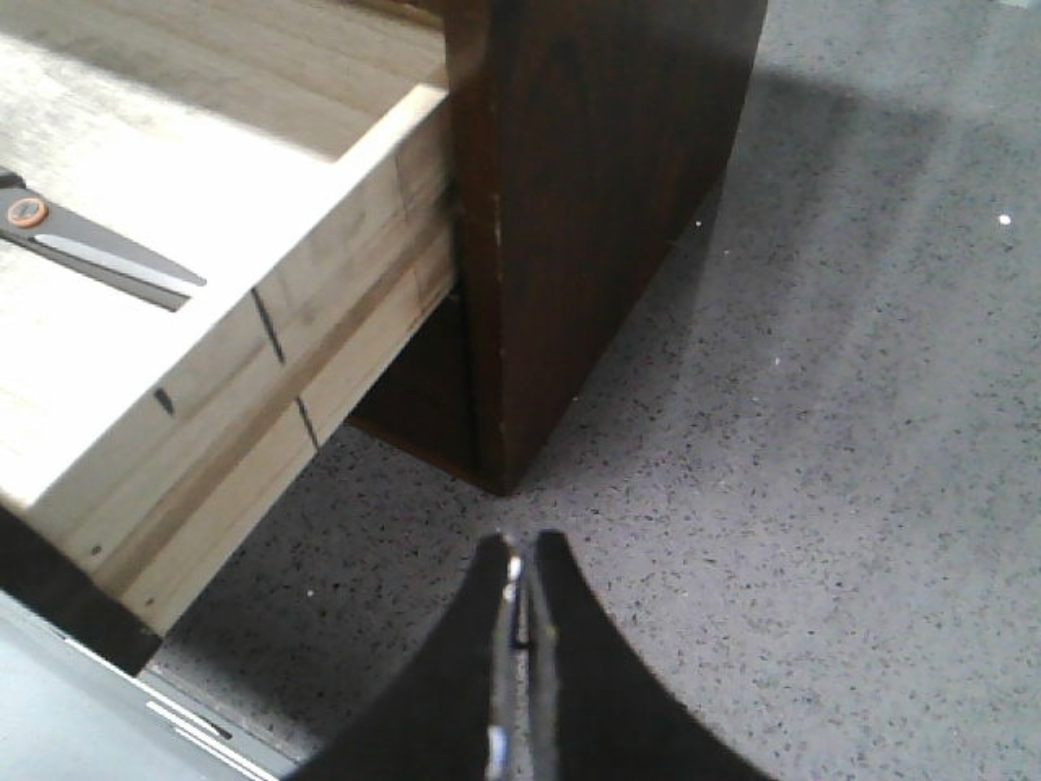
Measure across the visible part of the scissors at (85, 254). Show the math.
Real size ≈ 1.5 cm
Opposite edges: (77, 270), (101, 227)
Apparent size = √((101 - 77)² + (270 - 227)²) = 49 px
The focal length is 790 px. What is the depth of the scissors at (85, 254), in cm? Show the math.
Depth = focal length · real size / apparent size = 790 · 1.5 / 49 = 24.2 cm
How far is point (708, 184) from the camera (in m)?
0.430
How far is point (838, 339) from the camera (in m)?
0.374
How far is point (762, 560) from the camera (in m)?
0.305
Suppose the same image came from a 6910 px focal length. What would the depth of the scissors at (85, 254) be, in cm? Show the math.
Depth = focal length · real size / apparent size = 6910 · 1.5 / 49 = 211.5 cm
